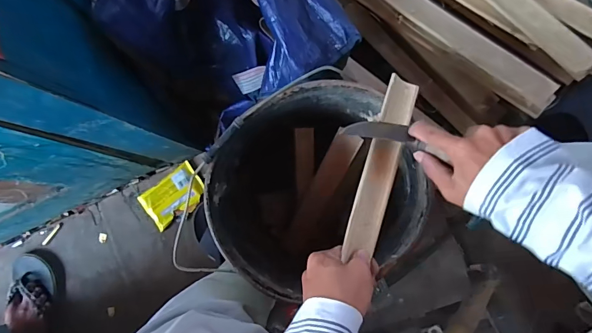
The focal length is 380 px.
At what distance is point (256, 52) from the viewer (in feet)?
2.170

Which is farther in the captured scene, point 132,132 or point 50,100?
point 132,132

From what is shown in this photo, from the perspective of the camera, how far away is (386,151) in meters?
0.466

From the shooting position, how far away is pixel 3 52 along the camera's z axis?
36.3 centimetres

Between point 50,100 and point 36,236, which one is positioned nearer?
point 50,100

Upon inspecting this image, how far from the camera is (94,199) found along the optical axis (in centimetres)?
90.0

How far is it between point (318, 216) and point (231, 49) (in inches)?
13.47

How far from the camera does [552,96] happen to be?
1.985 feet

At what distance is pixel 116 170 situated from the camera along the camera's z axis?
2.516 feet

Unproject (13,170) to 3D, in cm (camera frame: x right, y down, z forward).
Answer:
(-41.7, 0.6, 56.4)

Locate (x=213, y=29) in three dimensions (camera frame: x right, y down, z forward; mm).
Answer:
(-142, -238, 662)

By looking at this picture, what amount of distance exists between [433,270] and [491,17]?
512mm

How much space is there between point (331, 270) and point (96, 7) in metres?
0.489

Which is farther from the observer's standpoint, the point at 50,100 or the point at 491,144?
the point at 50,100

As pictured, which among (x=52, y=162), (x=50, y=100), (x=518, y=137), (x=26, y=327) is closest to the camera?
(x=518, y=137)

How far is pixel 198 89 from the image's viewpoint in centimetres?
78.8

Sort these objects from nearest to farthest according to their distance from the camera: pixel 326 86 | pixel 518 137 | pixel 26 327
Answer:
pixel 518 137
pixel 326 86
pixel 26 327

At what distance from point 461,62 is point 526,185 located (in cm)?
35.3

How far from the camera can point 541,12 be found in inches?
23.63

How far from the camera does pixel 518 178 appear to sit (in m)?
0.352

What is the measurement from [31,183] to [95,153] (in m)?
0.127

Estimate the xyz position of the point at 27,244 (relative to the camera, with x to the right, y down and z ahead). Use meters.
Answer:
(-0.637, 0.185, 0.907)

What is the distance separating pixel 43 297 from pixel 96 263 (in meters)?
0.139
